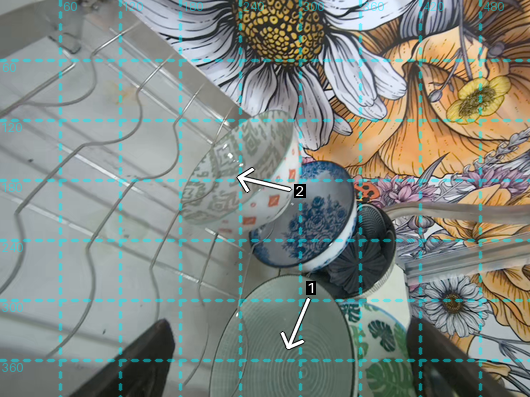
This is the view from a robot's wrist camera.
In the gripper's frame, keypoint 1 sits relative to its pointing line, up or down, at 9.1 centimetres down.
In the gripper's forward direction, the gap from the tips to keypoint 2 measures 17.8 centimetres.
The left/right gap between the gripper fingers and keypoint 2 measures 5.2 centimetres to the left.
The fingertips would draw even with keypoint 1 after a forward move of 5.3 centimetres.
